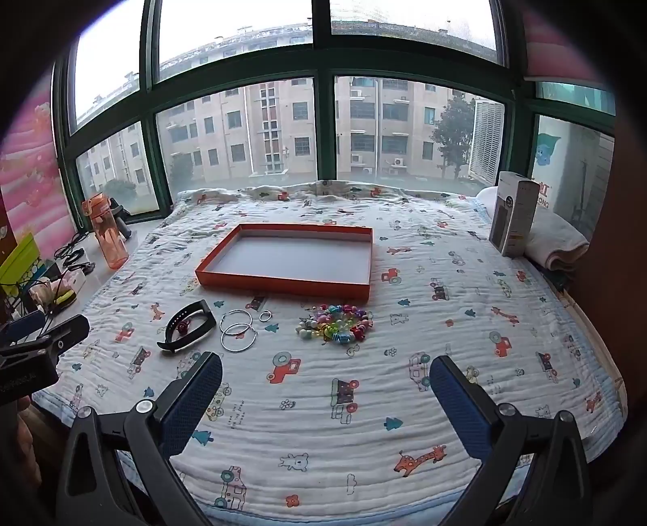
### Find the distance between the surface at <417, 386> and the camera.
246 mm.

### Say the depth of the surface at <128, 395>.
222 mm.

### depth check: the surface at <404, 235> beyond the surface at <207, 320>?
Yes.

### Tell which is farther away: the surface at <304, 67> or the surface at <300, 363>.
The surface at <304, 67>.

### How far is the surface at <171, 334> from me, looking through this camera?
313 mm.

